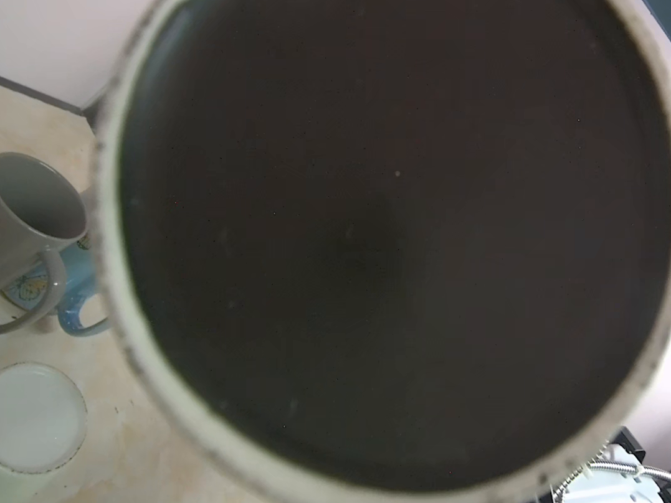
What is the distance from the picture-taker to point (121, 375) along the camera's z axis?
54.7 cm

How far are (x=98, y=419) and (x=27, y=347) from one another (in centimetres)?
9.0

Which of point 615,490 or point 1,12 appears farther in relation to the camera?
point 1,12

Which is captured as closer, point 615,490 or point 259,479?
point 259,479

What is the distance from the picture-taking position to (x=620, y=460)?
0.356 meters

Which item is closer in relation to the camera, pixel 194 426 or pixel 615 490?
pixel 194 426

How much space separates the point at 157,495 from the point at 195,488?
54 mm

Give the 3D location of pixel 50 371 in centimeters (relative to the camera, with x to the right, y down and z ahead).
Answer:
(-17.9, 6.9, 33.6)

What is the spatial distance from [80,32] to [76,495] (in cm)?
55.8

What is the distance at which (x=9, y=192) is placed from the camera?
0.419 metres

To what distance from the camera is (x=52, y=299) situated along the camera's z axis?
394mm

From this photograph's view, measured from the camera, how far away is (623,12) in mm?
51

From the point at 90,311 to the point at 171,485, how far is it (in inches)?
7.82

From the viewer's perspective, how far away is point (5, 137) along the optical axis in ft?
1.921

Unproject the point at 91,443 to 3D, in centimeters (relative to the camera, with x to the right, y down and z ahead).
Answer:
(-21.5, 16.1, 47.5)

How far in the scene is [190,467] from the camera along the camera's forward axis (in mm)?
563

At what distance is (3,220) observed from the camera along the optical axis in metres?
0.364

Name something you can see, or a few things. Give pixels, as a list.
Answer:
- black mug [396, 189]
